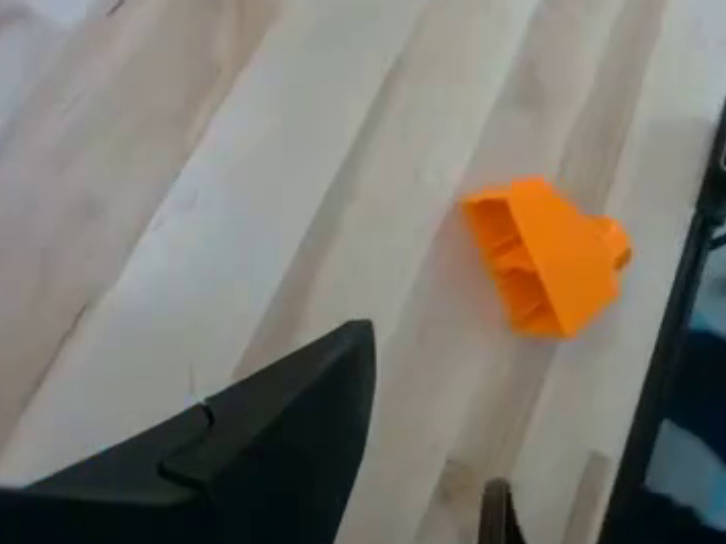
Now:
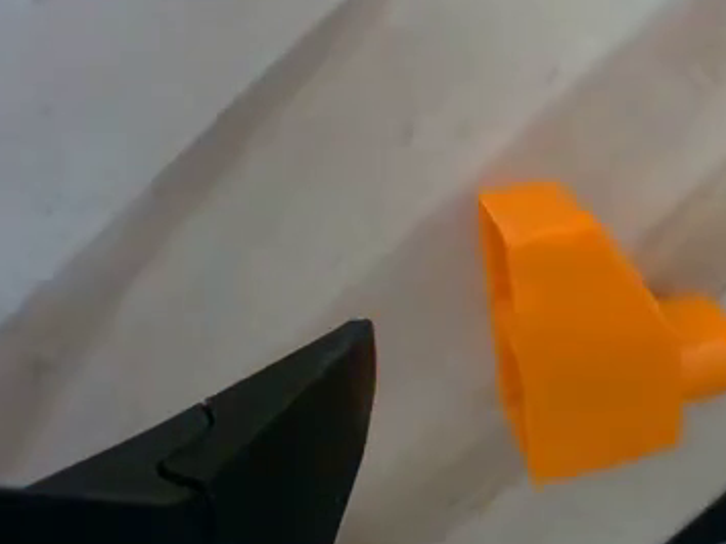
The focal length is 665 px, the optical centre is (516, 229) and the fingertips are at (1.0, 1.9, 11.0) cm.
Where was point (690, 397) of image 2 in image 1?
[615, 268]
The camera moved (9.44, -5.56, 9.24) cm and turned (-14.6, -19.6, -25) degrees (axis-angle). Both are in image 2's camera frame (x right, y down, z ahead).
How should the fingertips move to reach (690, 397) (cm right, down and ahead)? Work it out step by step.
Match in image 1: (615, 268)
Lens distortion: small
Without the rotation = (615, 268) rotated by (14.6, 19.6, 25) degrees = (875, 193)
Disparity in y = 193 - 397 = -204 px
Pixels from centre = 193 - 229 = -36 px
Depth = (focal length * move down - pixels from centre * move ahead) / disparity = (665 * (-5.56) - (-36) * 9.24) / (-204) = (-3697.4 - (-332.64)) / (-204) = -3364.76 / (-204) = 16.5 cm
Right of the camera = (x - centre x) * depth / focal length = (690 - 516) * 16.5 / 665 = 4.3 cm
Down from the camera = (y - centre y) * depth / focal length = (397 - 229) * 16.5 / 665 = 4.2 cm
From the fingertips = (right, down, depth) - fingertips = (4.3, 4.2, 16.5) - (1.0, 1.9, 11.0) = (3.3, 2.3, 5.5) cm
Is that point where the fingertips would close? no
